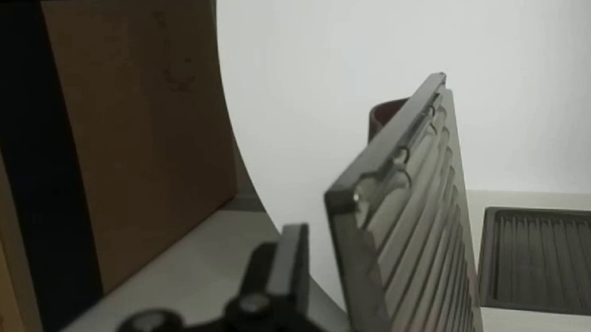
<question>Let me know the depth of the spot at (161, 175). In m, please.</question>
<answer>I'd estimate 1.324 m.</answer>
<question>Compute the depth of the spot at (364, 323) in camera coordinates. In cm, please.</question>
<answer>It's roughly 18.5 cm from the lens.</answer>
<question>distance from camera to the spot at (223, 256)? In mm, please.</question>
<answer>The depth is 1325 mm.</answer>
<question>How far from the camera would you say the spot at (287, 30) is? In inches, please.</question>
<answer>I'd estimate 27.6 in.</answer>
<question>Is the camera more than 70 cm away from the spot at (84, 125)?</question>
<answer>Yes.</answer>
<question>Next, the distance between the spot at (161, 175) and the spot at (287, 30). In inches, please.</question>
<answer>Estimated: 27.9 in.</answer>
